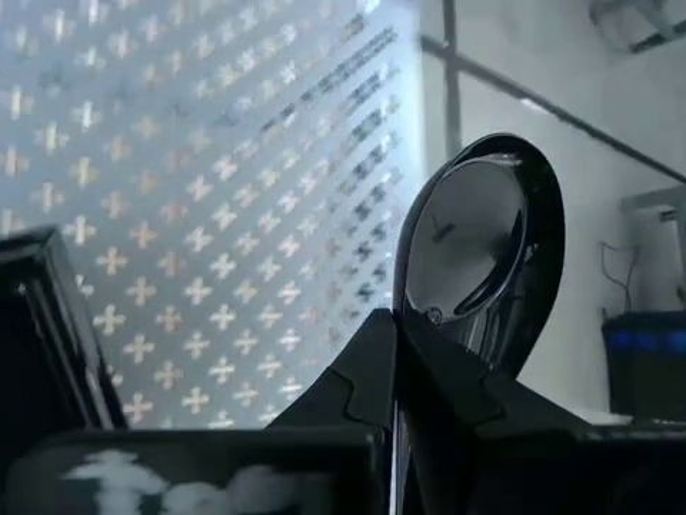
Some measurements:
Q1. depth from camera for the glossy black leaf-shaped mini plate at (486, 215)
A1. 14 centimeters

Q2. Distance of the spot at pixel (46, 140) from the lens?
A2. 12 centimeters

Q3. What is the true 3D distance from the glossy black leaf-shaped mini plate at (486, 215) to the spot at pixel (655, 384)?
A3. 232 centimeters

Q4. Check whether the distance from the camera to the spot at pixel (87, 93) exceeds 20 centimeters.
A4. no

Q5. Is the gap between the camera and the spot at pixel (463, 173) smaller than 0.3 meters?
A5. yes

